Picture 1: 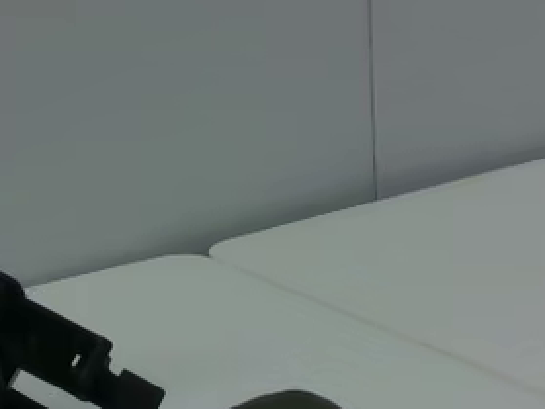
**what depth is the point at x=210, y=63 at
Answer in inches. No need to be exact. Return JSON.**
{"estimate_in": 35}

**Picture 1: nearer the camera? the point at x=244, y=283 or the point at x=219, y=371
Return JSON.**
{"estimate": "point at x=219, y=371"}

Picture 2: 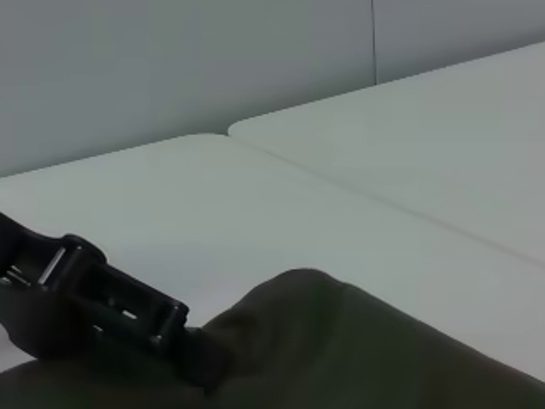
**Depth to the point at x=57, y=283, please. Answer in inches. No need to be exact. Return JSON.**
{"estimate_in": 17}

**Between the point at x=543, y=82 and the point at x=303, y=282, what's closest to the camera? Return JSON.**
{"estimate": "point at x=303, y=282"}

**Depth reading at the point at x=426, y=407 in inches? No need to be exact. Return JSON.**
{"estimate_in": 17}

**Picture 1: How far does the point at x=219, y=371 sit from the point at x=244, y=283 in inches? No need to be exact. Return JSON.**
{"estimate_in": 6}

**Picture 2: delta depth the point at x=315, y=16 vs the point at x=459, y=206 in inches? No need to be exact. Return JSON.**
{"estimate_in": 10}

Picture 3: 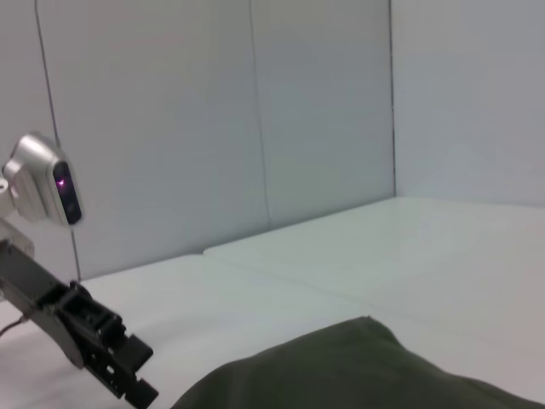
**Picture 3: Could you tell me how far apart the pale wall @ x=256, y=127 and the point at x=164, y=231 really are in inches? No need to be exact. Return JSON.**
{"estimate_in": 11}

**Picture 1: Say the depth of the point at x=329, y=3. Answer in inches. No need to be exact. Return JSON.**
{"estimate_in": 37}

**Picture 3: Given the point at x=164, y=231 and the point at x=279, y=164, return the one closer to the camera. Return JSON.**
{"estimate": "point at x=164, y=231"}

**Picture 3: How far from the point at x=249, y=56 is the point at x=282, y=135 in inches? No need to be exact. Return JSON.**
{"estimate_in": 7}

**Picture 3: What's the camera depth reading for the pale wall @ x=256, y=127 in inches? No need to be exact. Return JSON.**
{"estimate_in": 41}

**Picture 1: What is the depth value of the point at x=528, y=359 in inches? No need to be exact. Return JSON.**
{"estimate_in": 25}

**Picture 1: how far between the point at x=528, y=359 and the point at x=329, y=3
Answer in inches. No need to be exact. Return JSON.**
{"estimate_in": 15}

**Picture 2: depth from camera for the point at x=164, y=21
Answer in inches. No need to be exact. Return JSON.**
{"estimate_in": 33}

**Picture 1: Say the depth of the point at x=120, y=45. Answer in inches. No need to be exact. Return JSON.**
{"estimate_in": 33}

